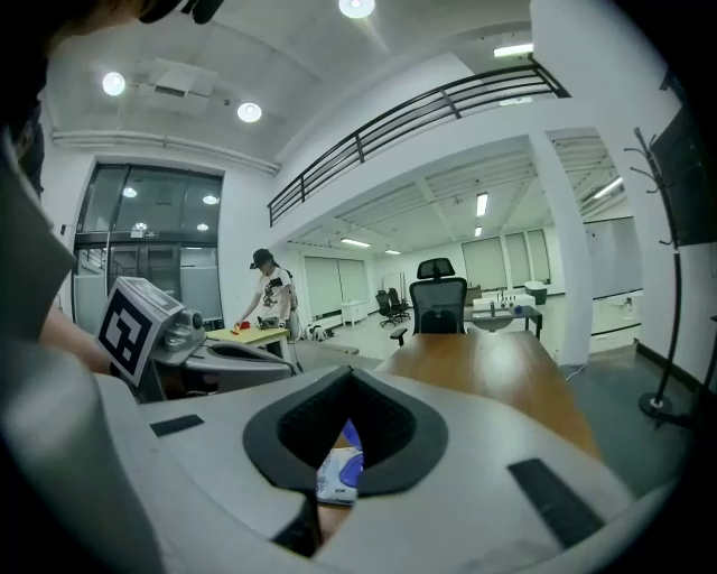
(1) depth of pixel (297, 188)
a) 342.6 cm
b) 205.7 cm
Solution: a) 342.6 cm
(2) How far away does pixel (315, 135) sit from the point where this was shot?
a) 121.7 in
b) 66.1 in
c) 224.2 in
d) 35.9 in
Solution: a) 121.7 in
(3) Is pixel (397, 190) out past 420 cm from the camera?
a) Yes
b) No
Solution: b) No
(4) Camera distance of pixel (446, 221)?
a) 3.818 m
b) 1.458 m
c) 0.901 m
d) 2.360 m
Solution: a) 3.818 m
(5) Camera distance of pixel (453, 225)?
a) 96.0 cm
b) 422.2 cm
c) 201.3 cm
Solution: b) 422.2 cm
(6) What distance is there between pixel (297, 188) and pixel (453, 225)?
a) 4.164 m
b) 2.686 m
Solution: a) 4.164 m
